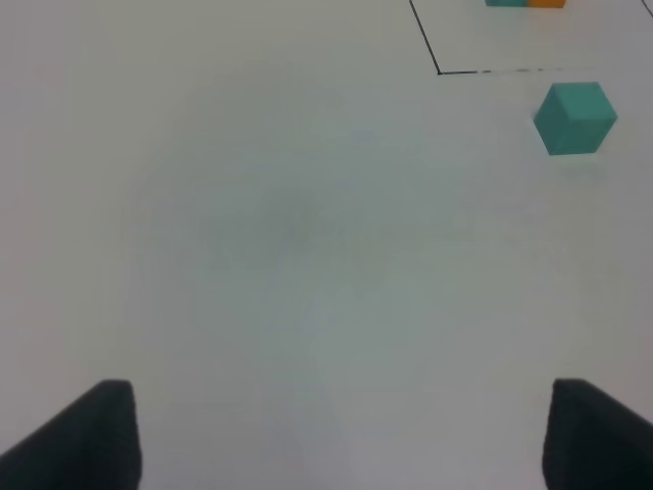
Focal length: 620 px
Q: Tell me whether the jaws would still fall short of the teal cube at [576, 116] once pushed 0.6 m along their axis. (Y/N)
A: N
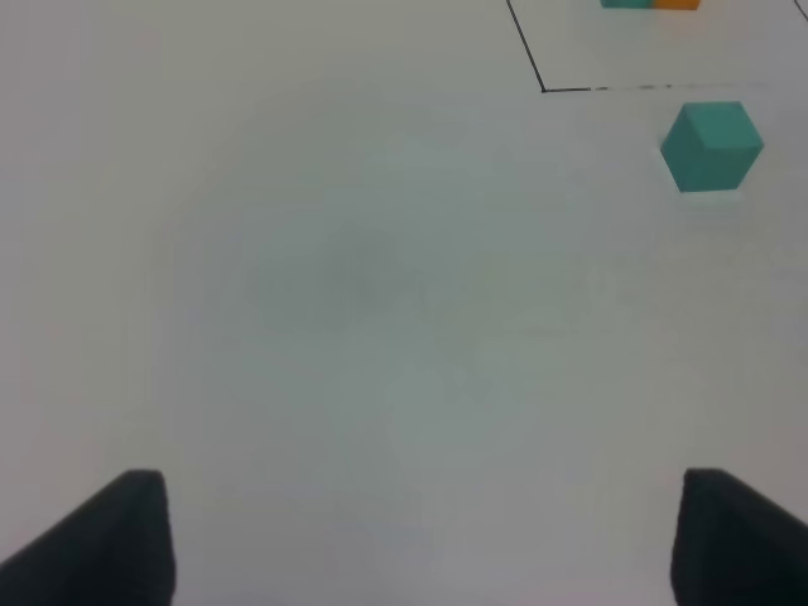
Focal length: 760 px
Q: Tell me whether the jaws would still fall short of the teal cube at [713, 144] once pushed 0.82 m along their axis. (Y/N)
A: N
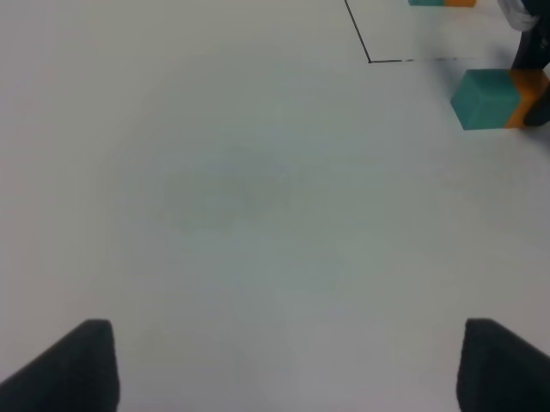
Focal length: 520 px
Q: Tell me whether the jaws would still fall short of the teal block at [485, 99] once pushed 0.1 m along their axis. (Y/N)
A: Y
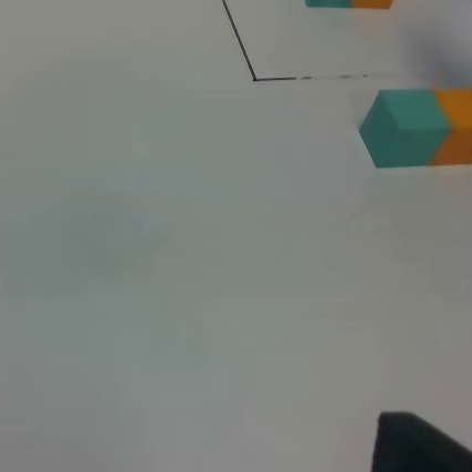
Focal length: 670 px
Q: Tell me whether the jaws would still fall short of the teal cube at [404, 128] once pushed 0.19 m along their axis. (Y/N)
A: Y
